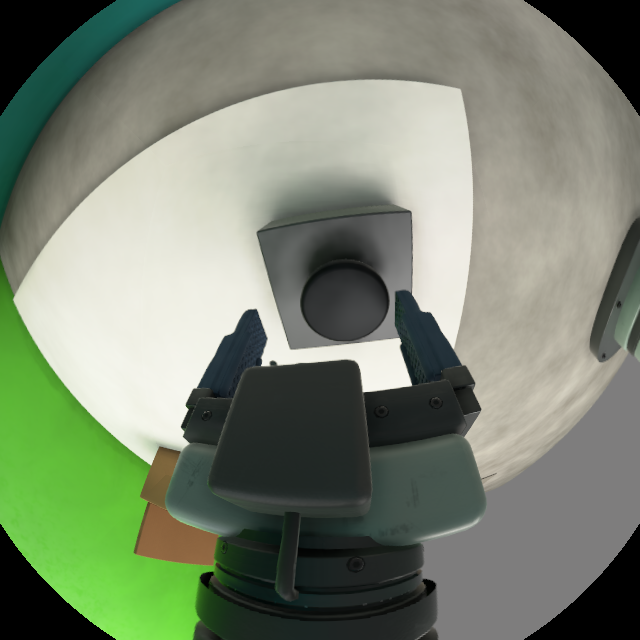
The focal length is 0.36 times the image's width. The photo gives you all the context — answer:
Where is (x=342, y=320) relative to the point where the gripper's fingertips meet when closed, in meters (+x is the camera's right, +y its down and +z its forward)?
(0.012, 0.003, 0.010)

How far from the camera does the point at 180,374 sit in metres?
0.339

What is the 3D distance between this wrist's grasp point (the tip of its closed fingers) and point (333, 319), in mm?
11

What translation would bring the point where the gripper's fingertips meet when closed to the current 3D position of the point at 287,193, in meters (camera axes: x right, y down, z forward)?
(-0.035, -0.114, 0.030)

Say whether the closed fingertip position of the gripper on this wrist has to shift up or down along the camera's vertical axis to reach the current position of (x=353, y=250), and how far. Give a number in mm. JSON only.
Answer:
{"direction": "up", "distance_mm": 51}

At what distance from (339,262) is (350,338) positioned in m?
0.061

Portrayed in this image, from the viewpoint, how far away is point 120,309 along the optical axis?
0.876 feet

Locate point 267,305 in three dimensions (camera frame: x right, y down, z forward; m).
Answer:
(-0.060, -0.017, 0.256)

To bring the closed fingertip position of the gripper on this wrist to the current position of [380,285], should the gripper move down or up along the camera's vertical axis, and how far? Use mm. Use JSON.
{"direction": "up", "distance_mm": 21}

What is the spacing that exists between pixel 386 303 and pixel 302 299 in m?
0.060

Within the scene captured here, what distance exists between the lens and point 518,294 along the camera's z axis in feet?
0.874

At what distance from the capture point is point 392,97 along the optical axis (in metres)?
0.128

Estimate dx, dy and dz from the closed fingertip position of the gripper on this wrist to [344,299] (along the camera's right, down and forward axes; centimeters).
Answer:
(1.2, -1.2, 0.0)

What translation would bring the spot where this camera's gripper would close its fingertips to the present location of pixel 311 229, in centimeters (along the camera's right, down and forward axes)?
(-1.1, -6.4, 0.2)

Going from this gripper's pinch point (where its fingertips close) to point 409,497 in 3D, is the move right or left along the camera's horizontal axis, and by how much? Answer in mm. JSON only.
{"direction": "right", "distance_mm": 17}

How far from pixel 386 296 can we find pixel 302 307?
0.198 ft

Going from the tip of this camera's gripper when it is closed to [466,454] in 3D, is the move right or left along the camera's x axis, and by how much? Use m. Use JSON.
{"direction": "right", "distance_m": 0.034}

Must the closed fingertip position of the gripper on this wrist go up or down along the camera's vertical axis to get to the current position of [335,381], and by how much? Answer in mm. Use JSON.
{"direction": "down", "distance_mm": 16}

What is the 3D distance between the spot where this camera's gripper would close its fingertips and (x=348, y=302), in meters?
0.018

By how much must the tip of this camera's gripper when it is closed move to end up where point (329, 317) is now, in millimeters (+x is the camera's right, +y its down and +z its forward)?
(2, 1, 9)
